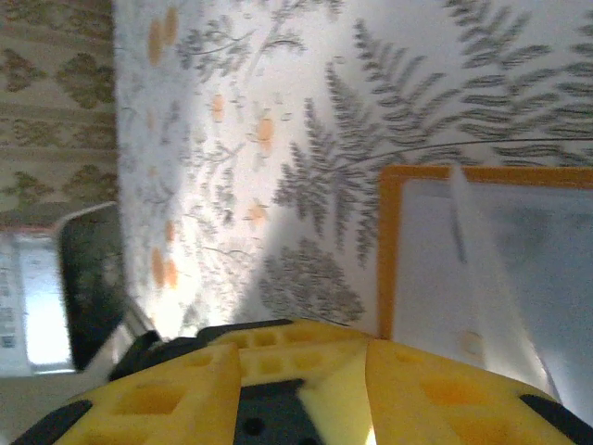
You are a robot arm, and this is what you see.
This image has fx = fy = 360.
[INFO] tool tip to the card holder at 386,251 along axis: 1.8 inches
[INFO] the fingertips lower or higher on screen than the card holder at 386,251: Lower
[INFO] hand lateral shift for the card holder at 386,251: Right: 1.2 inches
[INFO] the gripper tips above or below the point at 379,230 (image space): Below
